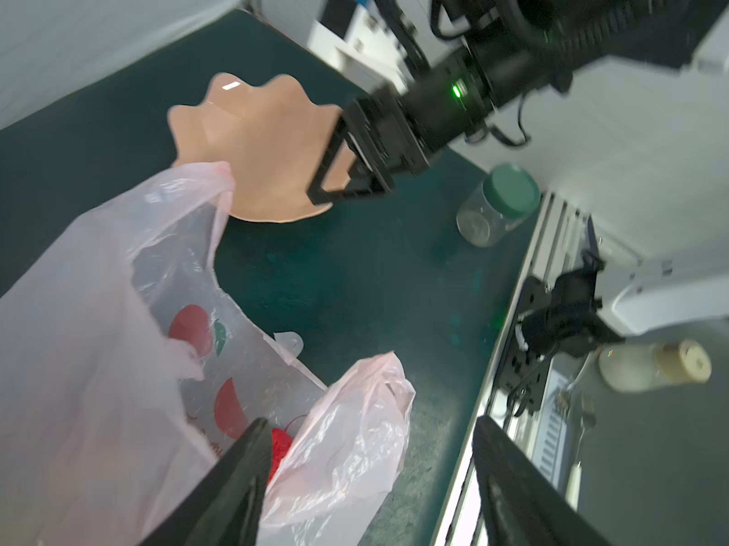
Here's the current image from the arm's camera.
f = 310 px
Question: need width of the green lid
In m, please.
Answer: ~0.077 m

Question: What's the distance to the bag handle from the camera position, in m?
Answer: ~0.204 m

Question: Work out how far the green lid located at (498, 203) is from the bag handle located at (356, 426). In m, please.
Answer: ~0.345 m

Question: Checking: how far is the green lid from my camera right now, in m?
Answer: ~0.430 m

